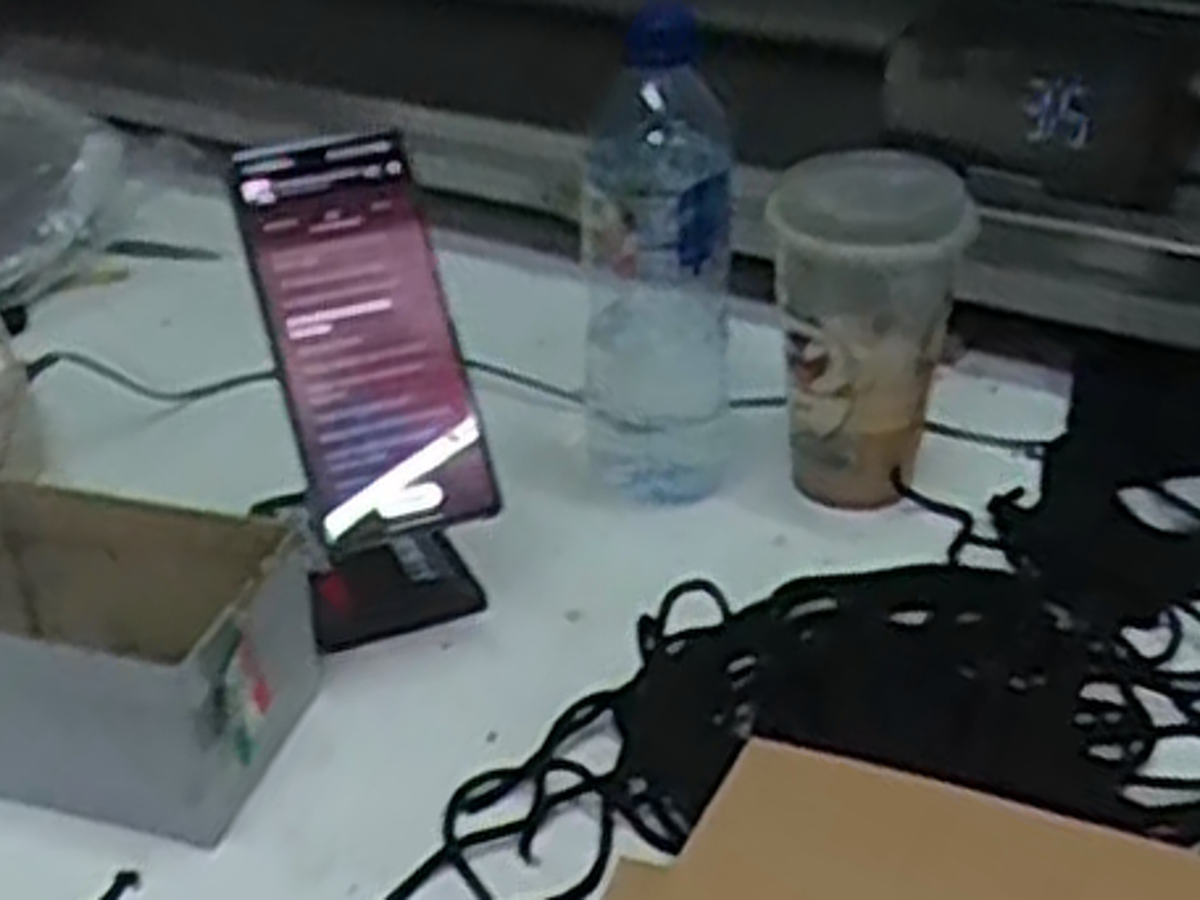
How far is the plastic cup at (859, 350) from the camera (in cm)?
74.3
